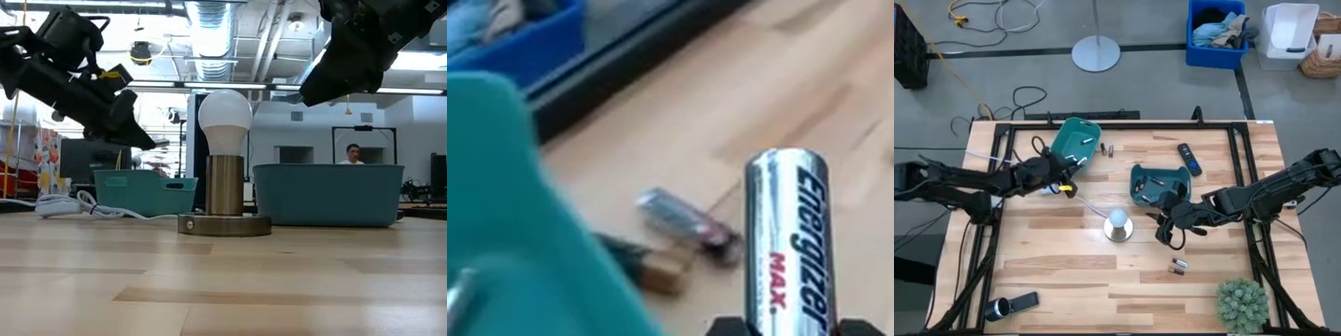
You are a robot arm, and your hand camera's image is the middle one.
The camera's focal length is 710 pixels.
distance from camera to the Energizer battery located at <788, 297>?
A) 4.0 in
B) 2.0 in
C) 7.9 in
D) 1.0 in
A) 4.0 in
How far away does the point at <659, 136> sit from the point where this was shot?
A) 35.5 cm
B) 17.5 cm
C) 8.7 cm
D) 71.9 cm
A) 35.5 cm
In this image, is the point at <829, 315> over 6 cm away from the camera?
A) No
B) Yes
B) Yes
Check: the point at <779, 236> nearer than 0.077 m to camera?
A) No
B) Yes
A) No
